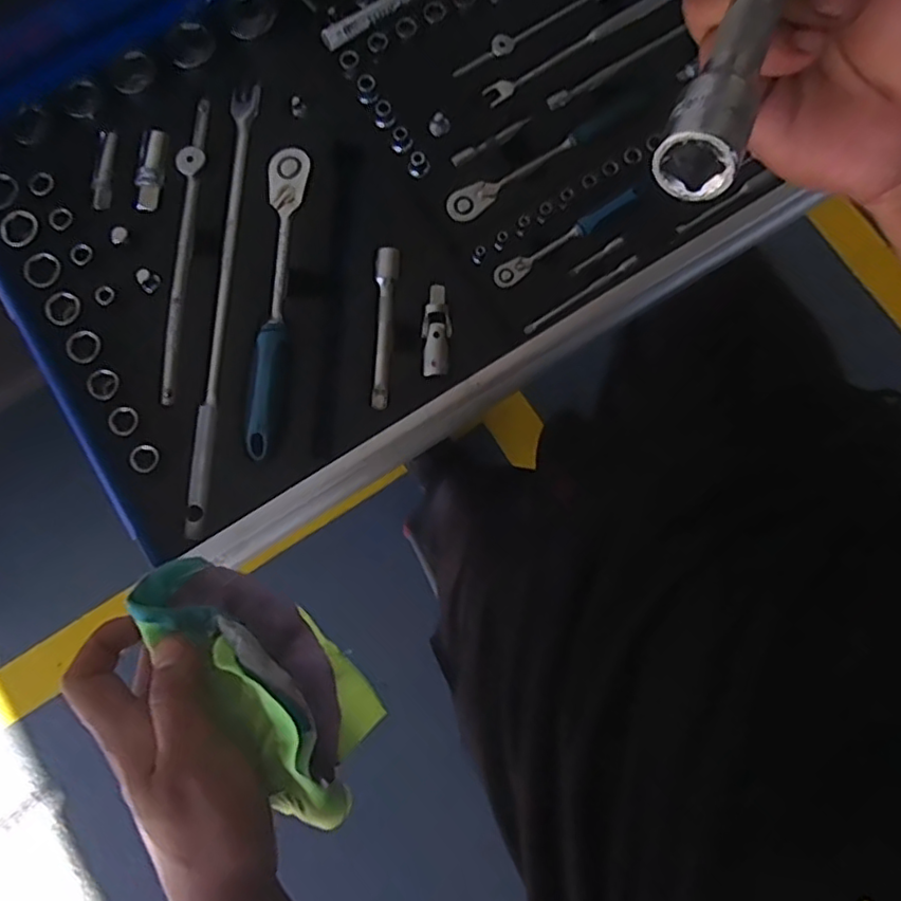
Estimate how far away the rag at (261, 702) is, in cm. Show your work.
Opposite edges: (149, 573), (343, 822)
Physical size ≈ 15.8 cm
Size in the image = sqrt((343 - 149)^2 + (822 - 573)^2) = 316 px
Focal length ≈ 650 px
Depth = focal length * physical size / size in the image = 650 * 15.8 / 316 = 32.5 cm
